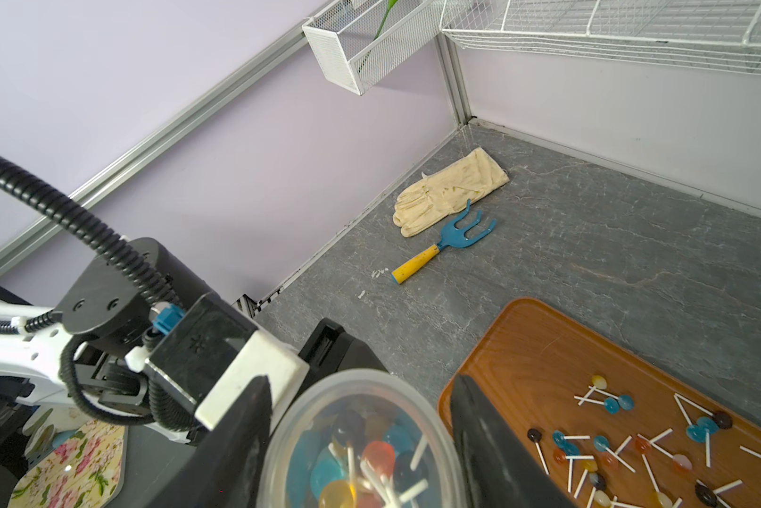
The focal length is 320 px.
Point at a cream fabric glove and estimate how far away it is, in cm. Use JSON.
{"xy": [437, 196], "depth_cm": 69.5}
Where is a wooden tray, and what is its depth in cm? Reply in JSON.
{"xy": [535, 359], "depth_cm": 43.4}
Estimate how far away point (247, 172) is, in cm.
64.7
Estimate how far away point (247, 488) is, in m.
0.079
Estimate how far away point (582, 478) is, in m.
0.344
